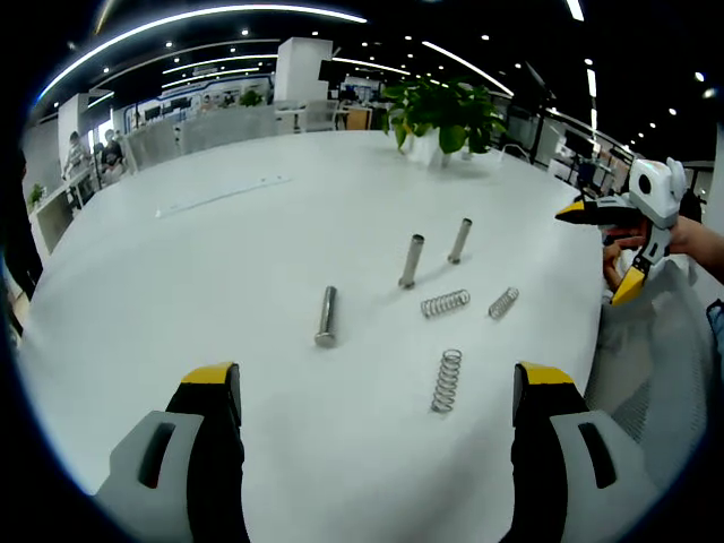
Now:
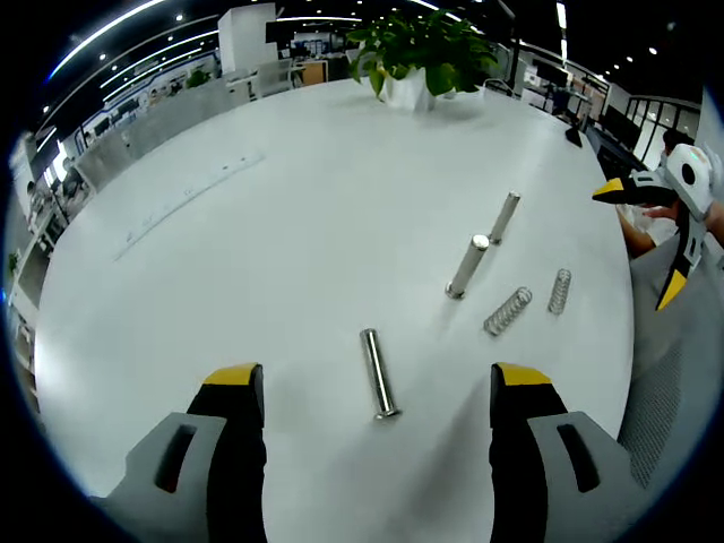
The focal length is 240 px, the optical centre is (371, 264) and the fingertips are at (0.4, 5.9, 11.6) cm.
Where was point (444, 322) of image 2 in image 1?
[390, 302]
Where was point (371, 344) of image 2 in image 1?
[328, 294]
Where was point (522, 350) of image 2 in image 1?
[452, 334]
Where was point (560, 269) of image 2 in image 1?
[510, 287]
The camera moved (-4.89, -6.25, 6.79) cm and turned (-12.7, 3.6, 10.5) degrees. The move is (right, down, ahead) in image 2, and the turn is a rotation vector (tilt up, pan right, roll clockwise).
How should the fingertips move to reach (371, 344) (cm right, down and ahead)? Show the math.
Same point in image 1: (328, 294)
Lens distortion: small
With the camera's turn undone = (328, 294) rotated by (12.7, -3.6, -10.5) degrees = (314, 250)
Shift in y = 250 − 344 = -94 px
Pixels from centre = 250 − 264 = -14 px
Depth = (focal length × move down − pixels from centre × move ahead) / shift = (240 × (-6.25) − (-14) × 6.79) / (-94) = (-1500 − (-95.06)) / (-94) = -1404.94 / (-94) = 14.9 cm
Right of the camera = (x − centre x) × depth / focal length = (371 − 371) × 14.9 / 240 = 0.0 cm
Down from the camera = (y − centre y) × depth / focal length = (344 − 264) × 14.9 / 240 = 5.0 cm
From the fingertips = (right, down, depth) − fingertips = (0.0, 5.0, 14.9) − (0.4, 5.9, 11.6) = (-0.4, -0.9, 3.3) cm
Would the fingertips close on that exact spot? no
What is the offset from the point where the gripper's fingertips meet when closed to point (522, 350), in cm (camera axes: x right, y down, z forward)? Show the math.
Same point in image 1: (452, 334)
Lens distortion: too large to triangulate
Estimated depth ≈ 15.3 cm
Right of the camera ≈ 11.9 cm
Down from the camera ≈ 6.7 cm
From the fingertips = (right, down, depth) − fingertips = (11.9, 6.7, 15.3) − (0.4, 5.9, 11.6) = (11.5, 0.8, 3.7) cm
Would the fingertips close on that exact spot? no
